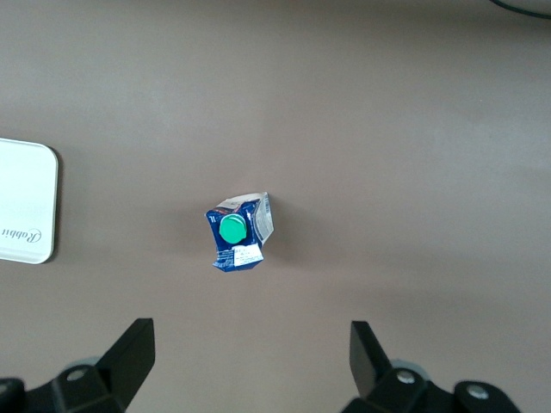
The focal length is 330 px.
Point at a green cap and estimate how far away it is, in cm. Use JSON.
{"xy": [232, 230], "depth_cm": 40.8}
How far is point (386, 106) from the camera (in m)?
0.552
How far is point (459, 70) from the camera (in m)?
0.539
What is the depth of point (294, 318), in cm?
60.7
